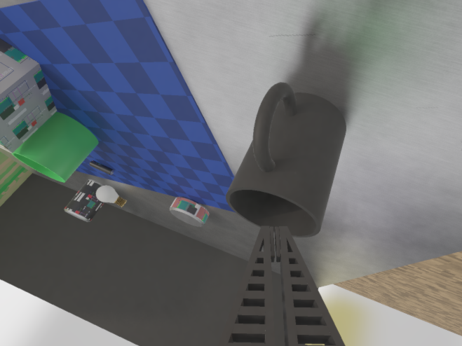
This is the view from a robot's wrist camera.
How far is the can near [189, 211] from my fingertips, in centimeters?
The can near [189, 211] is 40 centimeters away.
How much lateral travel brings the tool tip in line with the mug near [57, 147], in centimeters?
Estimate: 32 centimeters to the left.
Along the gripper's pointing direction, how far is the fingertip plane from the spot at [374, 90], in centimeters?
Around 9 centimeters to go.
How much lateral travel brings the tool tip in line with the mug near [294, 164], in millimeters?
Looks like 15 millimeters to the right.
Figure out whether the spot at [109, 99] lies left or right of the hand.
Hmm, left.
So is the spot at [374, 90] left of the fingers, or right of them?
Confirmed: right.
